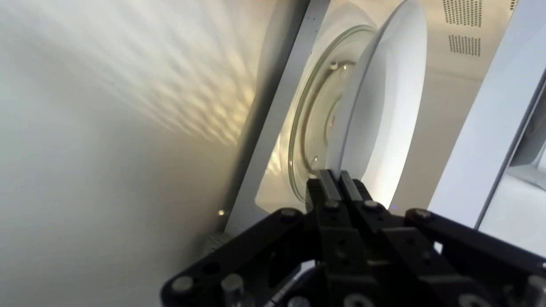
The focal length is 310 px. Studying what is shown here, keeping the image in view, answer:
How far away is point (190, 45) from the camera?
10.99 inches

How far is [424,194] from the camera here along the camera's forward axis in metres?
0.512

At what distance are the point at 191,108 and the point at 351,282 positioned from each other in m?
0.261

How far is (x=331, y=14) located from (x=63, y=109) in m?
0.292

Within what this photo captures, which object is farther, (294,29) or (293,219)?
(294,29)

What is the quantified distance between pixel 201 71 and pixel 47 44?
127 mm

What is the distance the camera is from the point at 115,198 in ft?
0.901

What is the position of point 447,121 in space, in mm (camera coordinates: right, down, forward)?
(290, -53, 507)

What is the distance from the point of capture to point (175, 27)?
0.262 m

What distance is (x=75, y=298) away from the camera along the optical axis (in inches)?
10.94

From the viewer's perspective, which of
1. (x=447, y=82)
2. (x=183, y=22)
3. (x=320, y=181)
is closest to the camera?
(x=320, y=181)

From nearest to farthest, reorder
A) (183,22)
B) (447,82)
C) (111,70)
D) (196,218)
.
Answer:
(111,70) → (183,22) → (196,218) → (447,82)

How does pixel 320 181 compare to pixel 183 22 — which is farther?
pixel 183 22

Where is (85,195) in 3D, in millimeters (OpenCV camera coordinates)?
(-155, 35, 253)

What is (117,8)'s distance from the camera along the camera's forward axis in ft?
0.730

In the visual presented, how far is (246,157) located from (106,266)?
0.194 meters

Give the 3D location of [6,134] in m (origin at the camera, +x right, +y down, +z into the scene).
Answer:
(-0.173, -0.012, 0.198)

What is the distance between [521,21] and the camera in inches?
10.10

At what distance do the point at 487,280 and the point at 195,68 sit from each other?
10.65 inches

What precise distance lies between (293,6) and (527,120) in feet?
0.872

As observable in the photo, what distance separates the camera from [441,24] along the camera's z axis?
1.312 feet

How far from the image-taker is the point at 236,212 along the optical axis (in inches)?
15.11

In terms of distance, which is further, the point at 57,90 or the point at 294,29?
the point at 294,29
